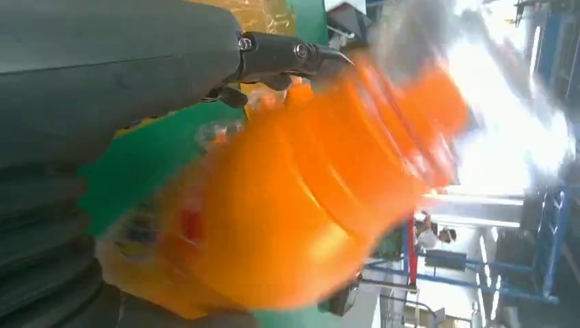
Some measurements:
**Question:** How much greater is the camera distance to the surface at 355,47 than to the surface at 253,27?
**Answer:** Roughly 35.8 cm

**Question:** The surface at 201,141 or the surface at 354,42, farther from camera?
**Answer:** The surface at 354,42

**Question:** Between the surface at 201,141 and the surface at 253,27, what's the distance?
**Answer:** Roughly 21.8 cm

